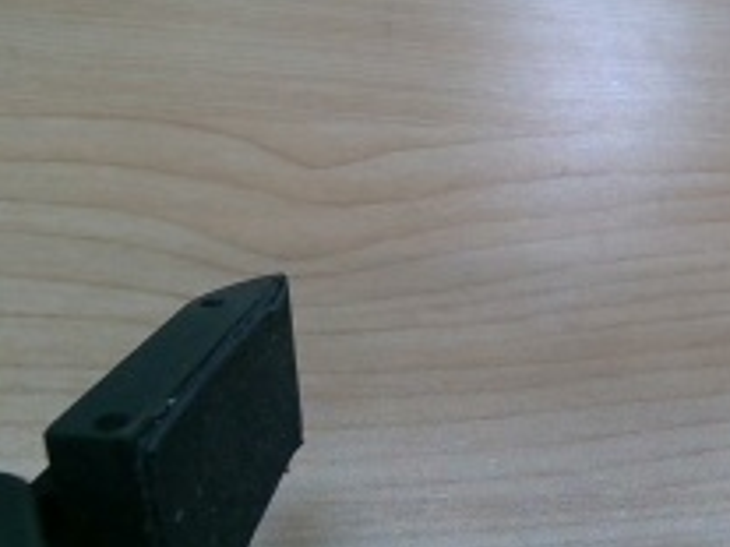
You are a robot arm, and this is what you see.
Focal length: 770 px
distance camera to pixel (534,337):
13 centimetres
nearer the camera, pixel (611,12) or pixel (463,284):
Pixel (463,284)
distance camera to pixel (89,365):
13 centimetres
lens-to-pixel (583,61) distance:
19 centimetres
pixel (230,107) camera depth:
17 centimetres
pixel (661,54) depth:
19 centimetres
